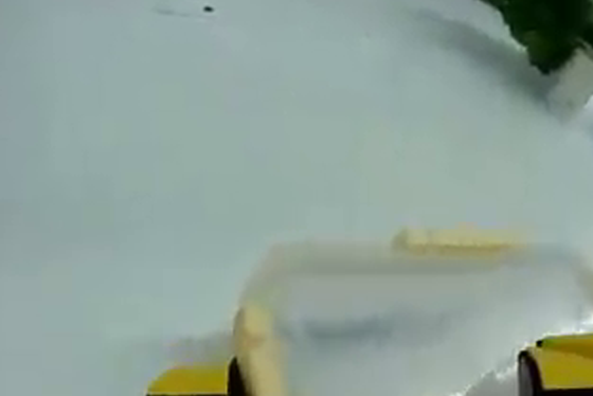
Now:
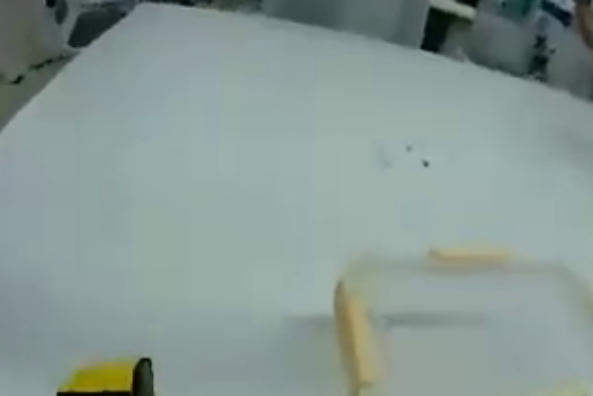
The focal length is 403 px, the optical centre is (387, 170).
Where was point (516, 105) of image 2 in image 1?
out of view
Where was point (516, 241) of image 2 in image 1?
[295, 92]
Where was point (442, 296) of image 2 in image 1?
[150, 143]
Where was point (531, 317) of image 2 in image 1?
[278, 179]
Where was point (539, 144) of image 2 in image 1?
[382, 12]
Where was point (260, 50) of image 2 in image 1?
out of view
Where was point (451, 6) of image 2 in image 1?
out of view
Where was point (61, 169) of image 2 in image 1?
out of view
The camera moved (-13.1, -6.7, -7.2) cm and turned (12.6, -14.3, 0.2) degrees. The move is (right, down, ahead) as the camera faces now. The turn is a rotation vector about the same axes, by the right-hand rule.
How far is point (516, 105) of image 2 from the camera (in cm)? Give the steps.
In image 1: out of view, so can't triangulate
Depth ≈ 88.6 cm
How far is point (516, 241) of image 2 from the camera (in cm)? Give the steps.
In image 1: (295, 92)
Lens distortion: too large to triangulate
Depth ≈ 40.9 cm
